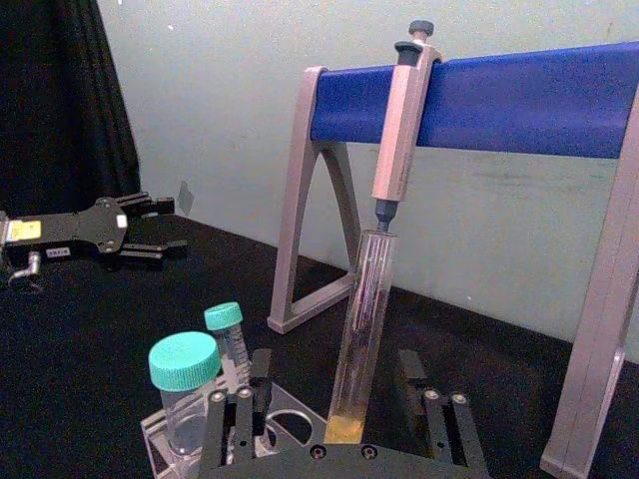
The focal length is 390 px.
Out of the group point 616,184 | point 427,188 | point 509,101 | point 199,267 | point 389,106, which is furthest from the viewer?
point 199,267

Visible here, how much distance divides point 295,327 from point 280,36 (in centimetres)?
39.4

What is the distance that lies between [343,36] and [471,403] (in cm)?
42.2

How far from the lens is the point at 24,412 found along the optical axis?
12.98 inches

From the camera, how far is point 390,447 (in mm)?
286

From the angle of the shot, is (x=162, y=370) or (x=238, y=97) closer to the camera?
(x=162, y=370)

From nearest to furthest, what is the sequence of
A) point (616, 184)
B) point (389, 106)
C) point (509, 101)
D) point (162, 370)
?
point (162, 370) → point (616, 184) → point (509, 101) → point (389, 106)

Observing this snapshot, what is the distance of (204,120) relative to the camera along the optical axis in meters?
0.72

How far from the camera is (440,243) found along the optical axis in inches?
18.23

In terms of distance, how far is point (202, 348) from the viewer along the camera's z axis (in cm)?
19.9

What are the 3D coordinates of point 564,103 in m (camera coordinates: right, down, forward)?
(0.157, -0.087, 0.247)

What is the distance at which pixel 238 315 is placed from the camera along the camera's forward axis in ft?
0.78

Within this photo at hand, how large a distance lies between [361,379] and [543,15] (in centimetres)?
34.9

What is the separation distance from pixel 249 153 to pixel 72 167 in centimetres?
50.3

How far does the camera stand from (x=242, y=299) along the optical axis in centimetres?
50.6

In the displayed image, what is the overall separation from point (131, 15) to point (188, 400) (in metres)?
0.83

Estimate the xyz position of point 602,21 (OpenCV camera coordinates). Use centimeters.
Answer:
(22.9, -17.5, 31.3)

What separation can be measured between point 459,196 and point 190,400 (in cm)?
34.9

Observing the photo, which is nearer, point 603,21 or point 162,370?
point 162,370

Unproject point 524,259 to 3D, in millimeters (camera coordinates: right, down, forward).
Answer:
(215, 21, 405)

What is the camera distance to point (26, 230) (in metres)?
0.34

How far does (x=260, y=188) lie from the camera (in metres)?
0.67
